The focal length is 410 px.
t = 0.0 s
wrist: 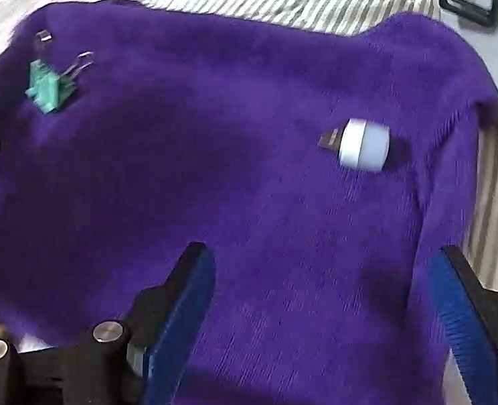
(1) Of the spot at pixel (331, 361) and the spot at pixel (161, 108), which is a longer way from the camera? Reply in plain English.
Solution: I think the spot at pixel (161, 108).
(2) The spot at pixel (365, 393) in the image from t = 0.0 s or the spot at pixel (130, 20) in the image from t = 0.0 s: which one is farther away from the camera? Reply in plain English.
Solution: The spot at pixel (130, 20) in the image from t = 0.0 s is farther.
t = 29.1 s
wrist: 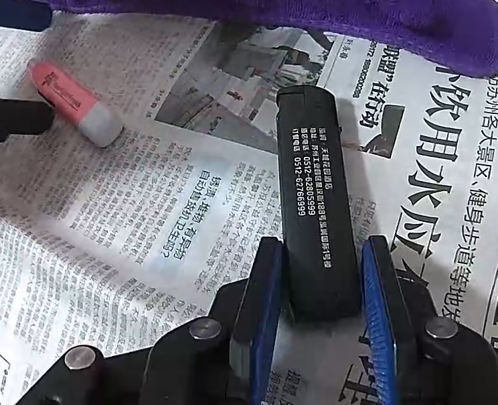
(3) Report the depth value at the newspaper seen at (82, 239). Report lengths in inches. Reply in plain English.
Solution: 5.9 inches or so.
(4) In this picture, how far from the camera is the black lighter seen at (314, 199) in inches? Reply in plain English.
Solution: I'd say 4.9 inches.
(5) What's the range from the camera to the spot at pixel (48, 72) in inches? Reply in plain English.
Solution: Close to 7.4 inches.
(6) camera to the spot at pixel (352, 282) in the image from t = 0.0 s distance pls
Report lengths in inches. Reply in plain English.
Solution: I'd say 7.4 inches.
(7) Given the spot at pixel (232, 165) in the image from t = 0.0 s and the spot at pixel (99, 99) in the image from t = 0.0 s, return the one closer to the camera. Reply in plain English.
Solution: That would be the spot at pixel (232, 165) in the image from t = 0.0 s.
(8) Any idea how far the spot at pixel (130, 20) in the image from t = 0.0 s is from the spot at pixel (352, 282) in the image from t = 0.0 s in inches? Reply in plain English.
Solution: 8.8 inches or so.
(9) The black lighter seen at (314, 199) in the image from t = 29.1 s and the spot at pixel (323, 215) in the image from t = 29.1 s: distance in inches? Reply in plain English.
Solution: Looks like 0.2 inches.
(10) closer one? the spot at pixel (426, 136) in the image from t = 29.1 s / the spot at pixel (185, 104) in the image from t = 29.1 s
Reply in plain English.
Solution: The spot at pixel (426, 136) in the image from t = 29.1 s is the nearer one.
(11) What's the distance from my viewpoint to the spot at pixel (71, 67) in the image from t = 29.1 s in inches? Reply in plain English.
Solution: About 7.9 inches from the camera.
